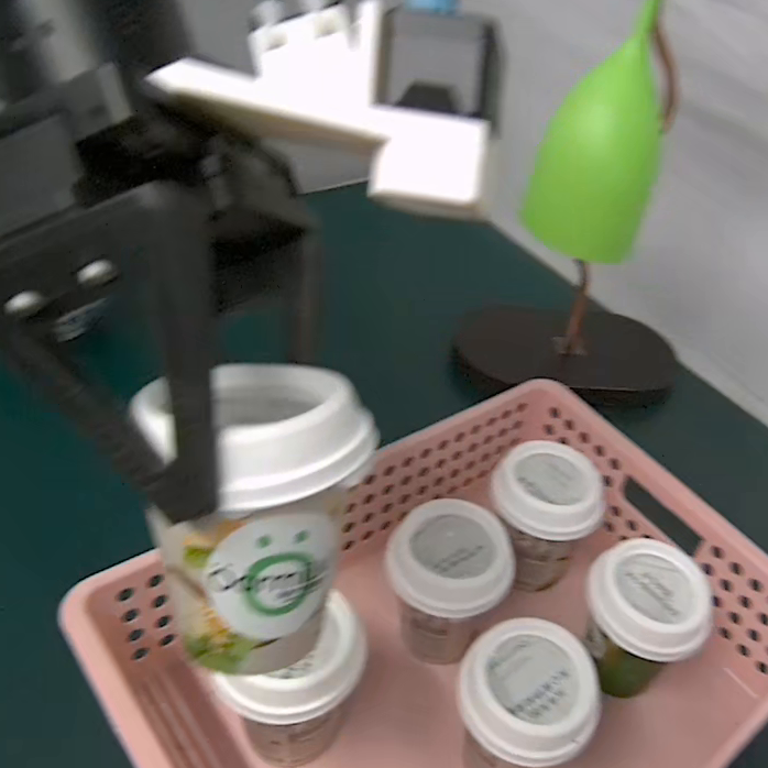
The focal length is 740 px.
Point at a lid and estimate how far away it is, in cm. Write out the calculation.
Location: (526, 678)
Edge pixels: (459, 693), (598, 693)
Span in pixels = 598 - 459 = 139 px
Actual span ≈ 7.2 cm
Distance = focal length · actual span / span in pixels = 740 · 7.2 / 139 = 38.3 cm
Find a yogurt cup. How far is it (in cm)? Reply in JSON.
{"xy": [446, 558], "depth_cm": 42.2}
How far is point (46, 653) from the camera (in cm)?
41.7
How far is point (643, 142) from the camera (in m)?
0.450
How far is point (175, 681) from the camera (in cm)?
41.5
